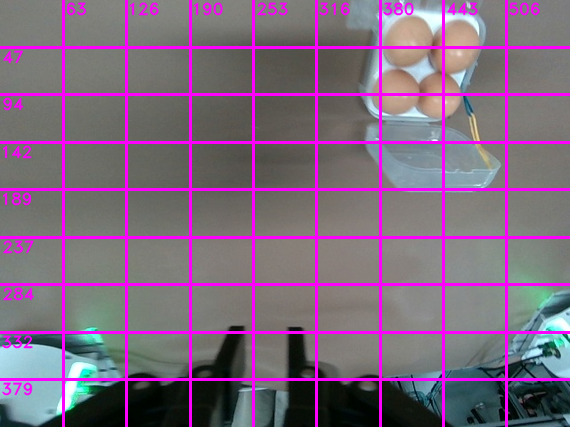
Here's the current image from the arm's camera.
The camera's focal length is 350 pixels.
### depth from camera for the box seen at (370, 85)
~344 millimeters.

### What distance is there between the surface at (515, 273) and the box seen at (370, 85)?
~487 millimeters.

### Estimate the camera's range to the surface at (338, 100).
~371 millimeters.

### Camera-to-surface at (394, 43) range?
~309 millimeters.

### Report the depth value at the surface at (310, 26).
~321 millimeters.

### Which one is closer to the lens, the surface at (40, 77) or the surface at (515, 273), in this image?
The surface at (40, 77).

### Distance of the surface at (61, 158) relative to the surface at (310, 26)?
~288 millimeters.

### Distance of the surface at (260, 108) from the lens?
~363 millimeters.

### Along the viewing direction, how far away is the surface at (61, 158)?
~360 millimeters.

